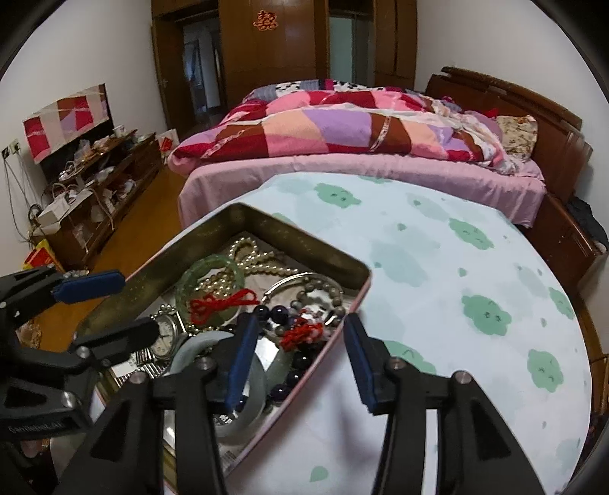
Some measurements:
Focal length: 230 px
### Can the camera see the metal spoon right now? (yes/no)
No.

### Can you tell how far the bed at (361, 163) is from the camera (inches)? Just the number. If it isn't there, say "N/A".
29.4

